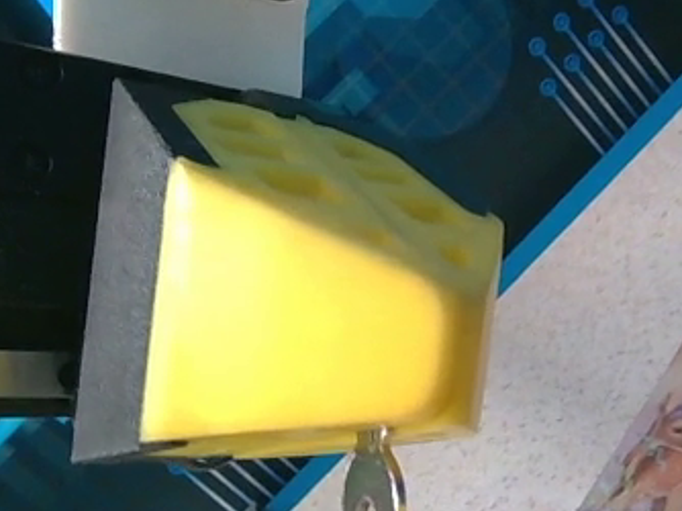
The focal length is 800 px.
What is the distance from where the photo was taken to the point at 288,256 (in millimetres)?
88

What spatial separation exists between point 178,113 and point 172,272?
31 millimetres

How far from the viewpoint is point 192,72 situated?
0.512ft

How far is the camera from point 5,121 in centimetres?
13.4

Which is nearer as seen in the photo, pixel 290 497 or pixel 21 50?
pixel 21 50

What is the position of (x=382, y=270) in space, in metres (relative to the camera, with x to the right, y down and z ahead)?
(0.005, 0.002, 0.086)

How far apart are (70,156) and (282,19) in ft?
0.160

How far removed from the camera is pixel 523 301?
71.4 centimetres

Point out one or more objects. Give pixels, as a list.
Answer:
- key (370, 483)

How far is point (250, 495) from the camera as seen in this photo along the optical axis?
0.822m

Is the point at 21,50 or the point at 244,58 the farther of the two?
the point at 244,58

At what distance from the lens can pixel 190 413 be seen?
0.092 meters

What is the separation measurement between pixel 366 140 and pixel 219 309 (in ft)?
0.190

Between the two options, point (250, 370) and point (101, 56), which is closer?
point (250, 370)

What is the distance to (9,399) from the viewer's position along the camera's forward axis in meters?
0.148

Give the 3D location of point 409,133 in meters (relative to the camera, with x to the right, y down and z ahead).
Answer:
(0.070, -0.123, 0.812)

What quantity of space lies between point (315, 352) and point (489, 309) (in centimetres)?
2.0

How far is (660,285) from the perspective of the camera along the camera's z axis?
0.573m
